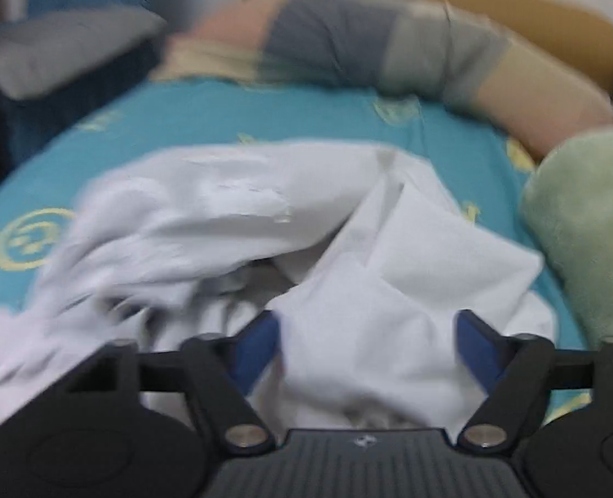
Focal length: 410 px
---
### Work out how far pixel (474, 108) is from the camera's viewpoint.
48.2cm

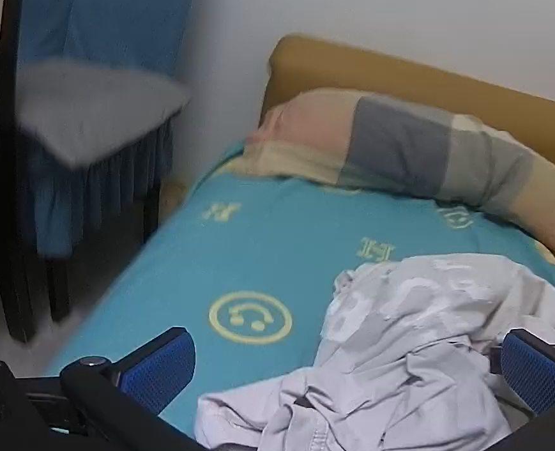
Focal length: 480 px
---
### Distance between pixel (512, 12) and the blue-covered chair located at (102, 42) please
98.0cm

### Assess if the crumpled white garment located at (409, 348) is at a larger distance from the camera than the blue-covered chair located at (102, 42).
No

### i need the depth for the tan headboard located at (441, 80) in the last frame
98.4cm

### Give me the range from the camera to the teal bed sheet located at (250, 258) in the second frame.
51.5cm

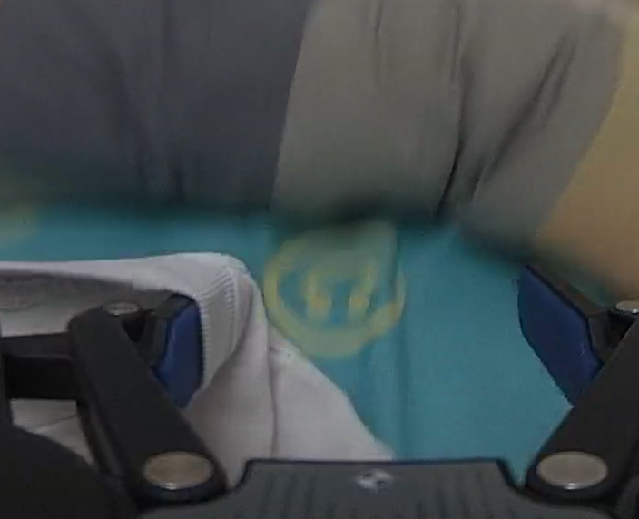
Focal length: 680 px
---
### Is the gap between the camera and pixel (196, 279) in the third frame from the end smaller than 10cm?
No

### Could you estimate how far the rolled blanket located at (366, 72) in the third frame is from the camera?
29.5cm

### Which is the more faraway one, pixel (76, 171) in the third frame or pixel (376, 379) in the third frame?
Pixel (76, 171) in the third frame

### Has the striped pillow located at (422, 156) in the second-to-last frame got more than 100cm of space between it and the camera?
No

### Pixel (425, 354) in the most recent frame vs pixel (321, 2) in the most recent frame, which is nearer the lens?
Pixel (425, 354) in the most recent frame

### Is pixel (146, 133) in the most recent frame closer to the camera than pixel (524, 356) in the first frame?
No

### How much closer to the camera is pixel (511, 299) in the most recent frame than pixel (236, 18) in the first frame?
29.0cm

